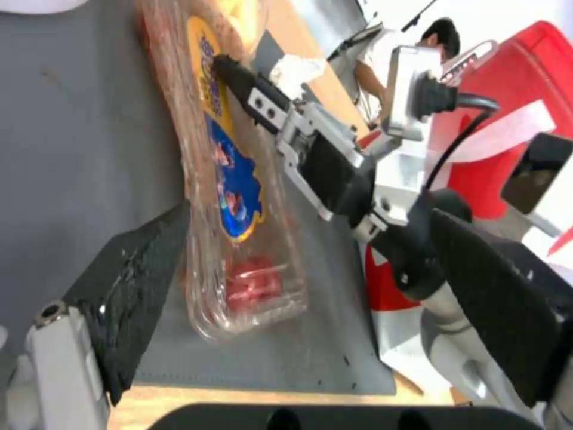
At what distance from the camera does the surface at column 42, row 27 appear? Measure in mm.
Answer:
155 mm or so.
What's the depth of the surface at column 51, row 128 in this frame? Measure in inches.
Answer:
5.5 in.
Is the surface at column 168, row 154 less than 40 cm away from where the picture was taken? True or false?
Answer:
True.
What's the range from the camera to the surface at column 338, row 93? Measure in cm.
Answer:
Somewhere near 74.9 cm.
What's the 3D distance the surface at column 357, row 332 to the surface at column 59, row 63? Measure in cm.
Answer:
roughly 30.3 cm
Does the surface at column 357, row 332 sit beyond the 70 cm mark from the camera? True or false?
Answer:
False.
